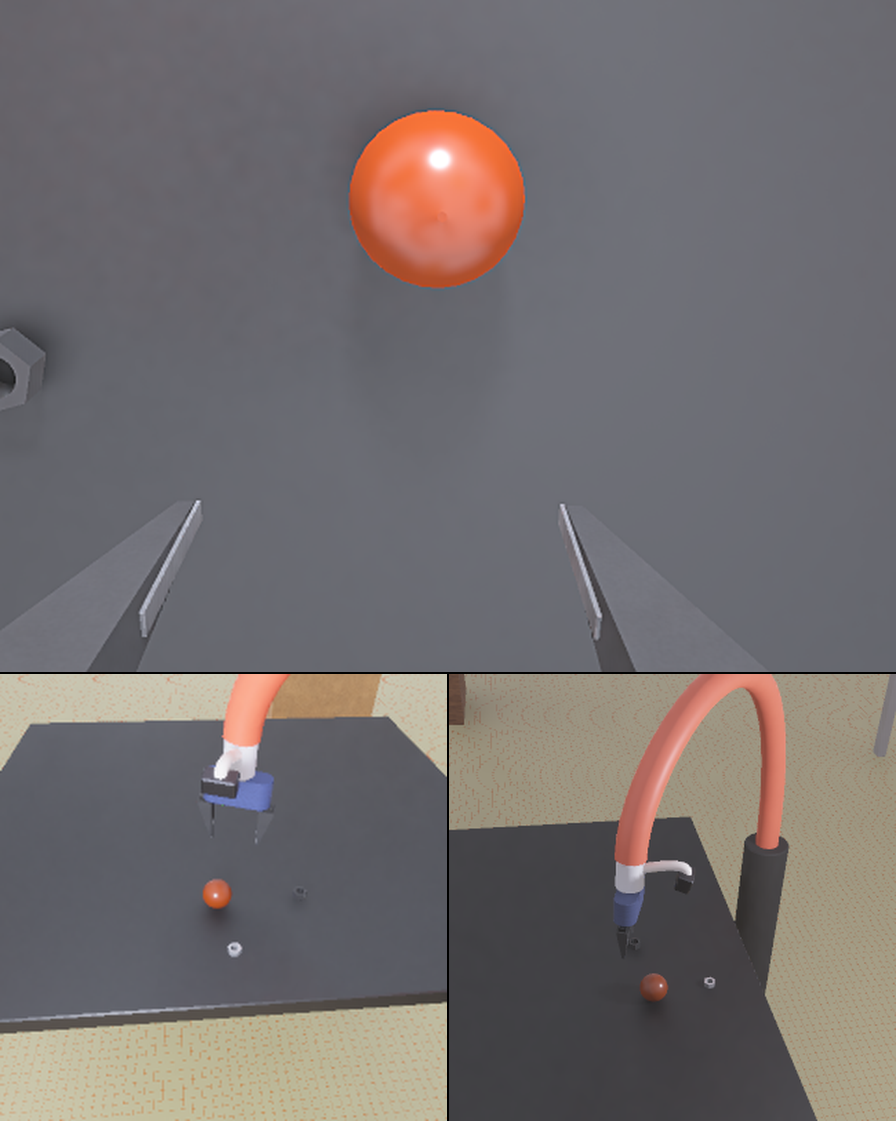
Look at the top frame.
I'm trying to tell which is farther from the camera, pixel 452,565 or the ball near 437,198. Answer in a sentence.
Pixel 452,565 is further.
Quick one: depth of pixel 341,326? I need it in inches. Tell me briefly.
8.6 inches, roughly.
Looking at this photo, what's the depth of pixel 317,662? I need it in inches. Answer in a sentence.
The camera is 10.1 inches from pixel 317,662.
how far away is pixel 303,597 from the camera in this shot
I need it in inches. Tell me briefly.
Roughly 9.8 inches.
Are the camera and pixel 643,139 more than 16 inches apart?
No
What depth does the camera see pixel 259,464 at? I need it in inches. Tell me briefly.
About 9.1 inches from the camera.
